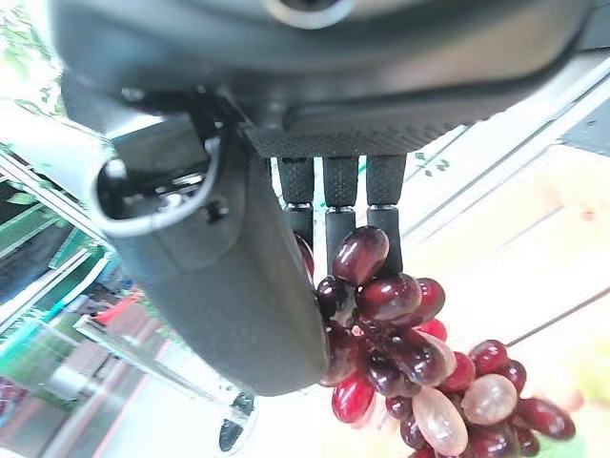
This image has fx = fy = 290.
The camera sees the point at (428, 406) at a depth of 4.6 in.
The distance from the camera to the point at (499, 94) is 2.0 in.
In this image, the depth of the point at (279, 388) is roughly 3.5 in.
